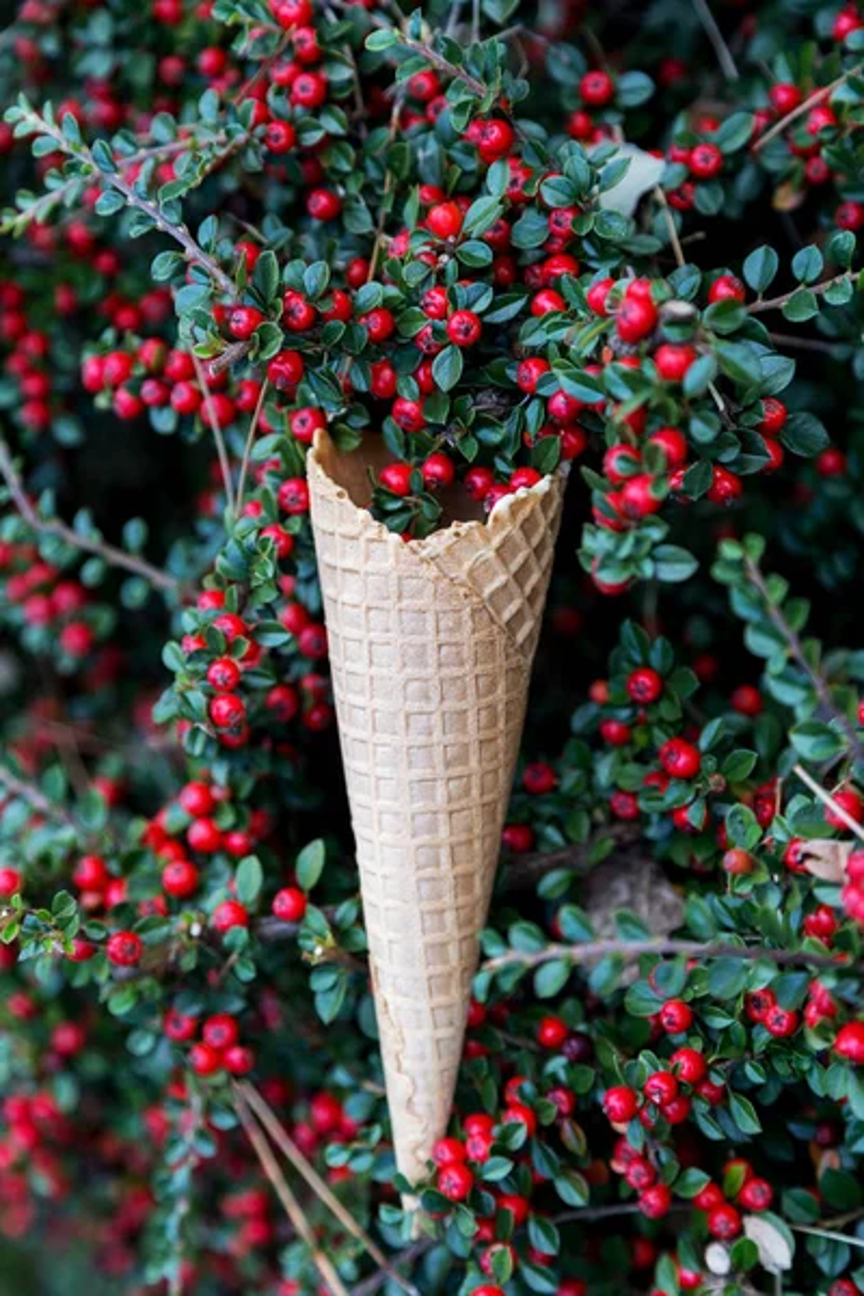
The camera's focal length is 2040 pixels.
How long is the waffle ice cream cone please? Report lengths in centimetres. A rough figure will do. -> 16
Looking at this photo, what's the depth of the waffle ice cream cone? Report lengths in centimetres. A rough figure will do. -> 44
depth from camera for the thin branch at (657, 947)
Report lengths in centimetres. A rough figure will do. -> 40
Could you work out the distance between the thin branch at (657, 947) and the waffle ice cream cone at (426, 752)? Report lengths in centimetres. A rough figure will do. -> 7
